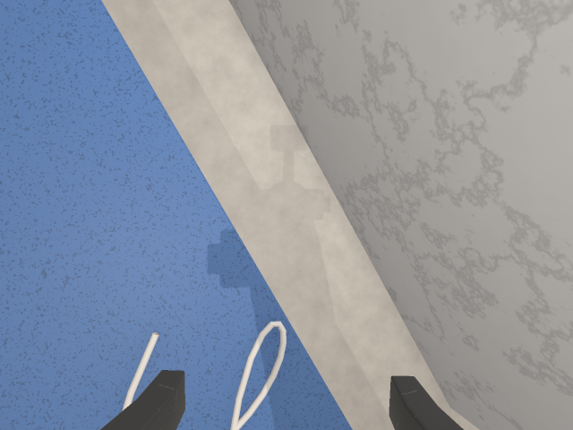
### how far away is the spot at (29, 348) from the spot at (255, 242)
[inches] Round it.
29

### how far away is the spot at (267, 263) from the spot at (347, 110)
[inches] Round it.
19

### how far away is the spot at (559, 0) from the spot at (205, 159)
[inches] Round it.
32

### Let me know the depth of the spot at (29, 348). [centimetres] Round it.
32

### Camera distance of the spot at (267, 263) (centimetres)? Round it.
103

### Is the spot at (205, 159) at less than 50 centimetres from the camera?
nope

